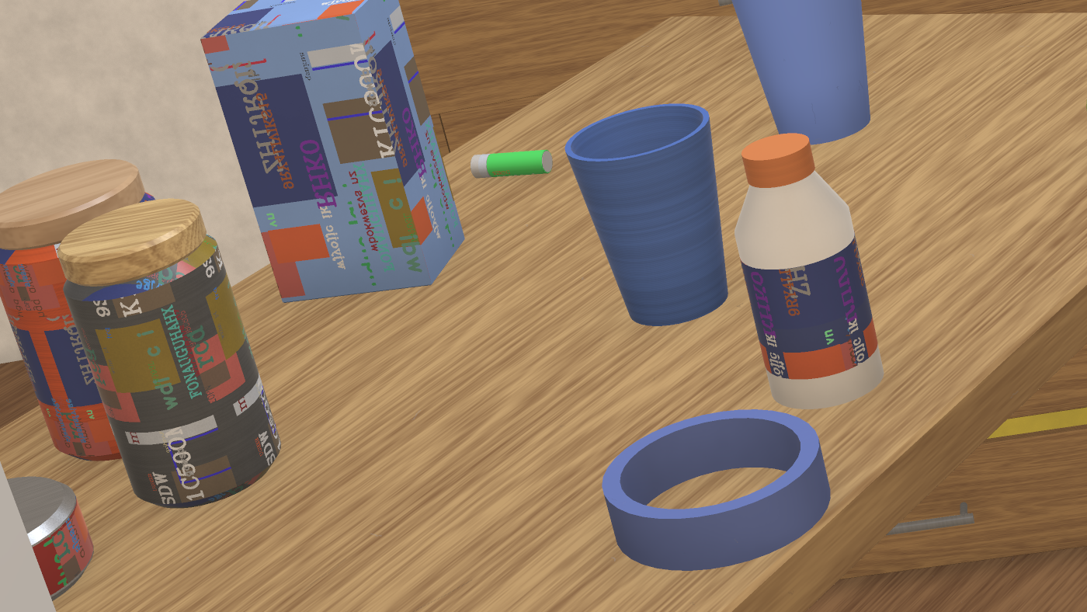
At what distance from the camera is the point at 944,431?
1027mm

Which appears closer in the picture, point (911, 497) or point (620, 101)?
point (911, 497)

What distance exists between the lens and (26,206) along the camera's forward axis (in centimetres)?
117.1

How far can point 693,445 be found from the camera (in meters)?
1.021

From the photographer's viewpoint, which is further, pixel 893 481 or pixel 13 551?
pixel 893 481

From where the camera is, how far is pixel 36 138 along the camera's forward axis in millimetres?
3705

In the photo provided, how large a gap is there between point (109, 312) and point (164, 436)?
65 millimetres

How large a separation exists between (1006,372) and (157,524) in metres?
0.397

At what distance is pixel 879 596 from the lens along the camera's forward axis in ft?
8.393

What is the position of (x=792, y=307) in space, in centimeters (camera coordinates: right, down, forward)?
(10.8, 0.1, 103.9)

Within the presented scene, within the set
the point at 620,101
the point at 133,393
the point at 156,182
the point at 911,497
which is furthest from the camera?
the point at 156,182

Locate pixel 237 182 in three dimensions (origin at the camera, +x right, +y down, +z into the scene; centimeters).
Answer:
(-47.1, -19.0, 368.4)

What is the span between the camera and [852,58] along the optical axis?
53.22 inches

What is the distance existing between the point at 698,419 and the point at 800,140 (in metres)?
0.129

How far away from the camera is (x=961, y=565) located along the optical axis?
257.5cm

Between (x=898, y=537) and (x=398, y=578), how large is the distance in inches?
63.52

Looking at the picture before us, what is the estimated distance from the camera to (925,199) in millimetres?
1252

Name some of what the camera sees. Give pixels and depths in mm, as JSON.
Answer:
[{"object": "bottle", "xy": [804, 279], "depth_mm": 1033}]
